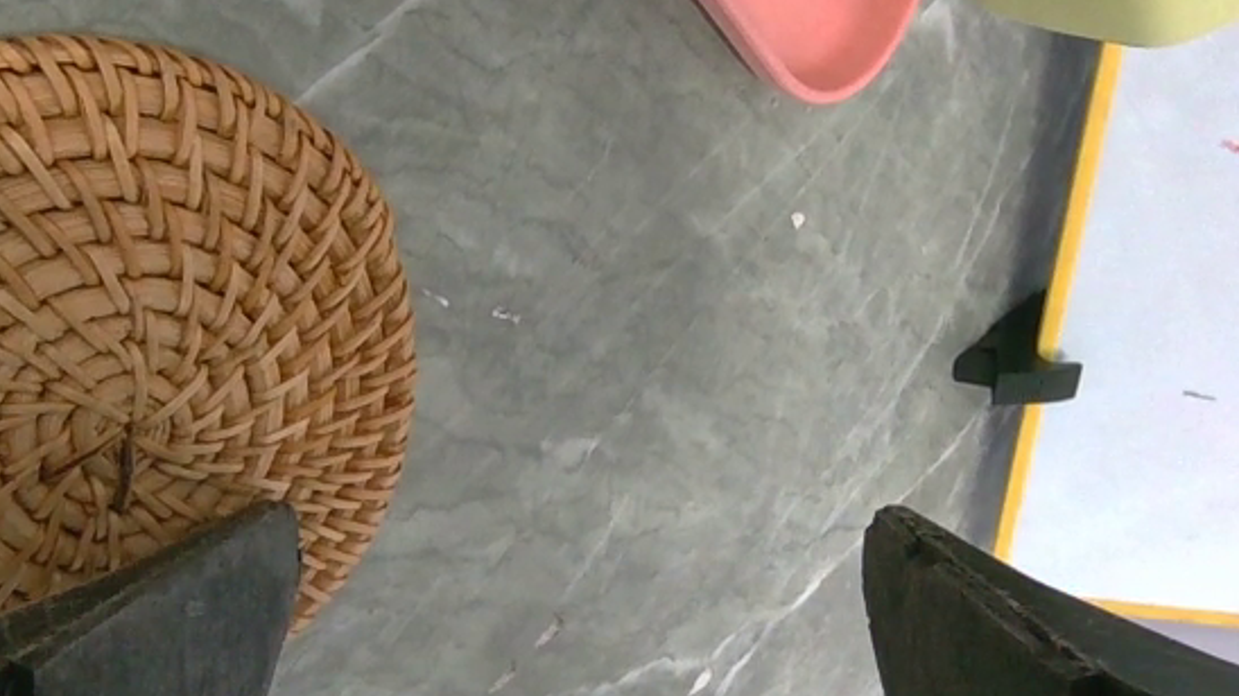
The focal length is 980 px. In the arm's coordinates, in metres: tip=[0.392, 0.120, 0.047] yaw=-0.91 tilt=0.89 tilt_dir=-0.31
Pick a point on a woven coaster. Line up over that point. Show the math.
Woven coaster: at (12, 360)
Spot straight below the gripper: (420, 437)
Error right in the picture ≈ -0.061 m
Error up in the picture ≈ 0.035 m
Picture right, in the arm's axes = (cos(yaw), sin(yaw)) = (cos(-0.91), sin(-0.91)) = (0.614, -0.790)
Picture up, in the arm's axes = (-sin(yaw), cos(yaw)) = (0.790, 0.614)
Move = error right * picture right + error up * picture up = -0.061 * (0.614, -0.790) + 0.035 * (0.790, 0.614) = (-0.010, 0.070) m
Goal = tip + move = (0.392, 0.120) + (-0.010, 0.070) = (0.382, 0.190) m
Length of the move = sqrt((-0.010)^2 + 0.070^2) = 0.071 m
Lined up before moving (within 0.02 m)? 0.071 >= 0.02, so no
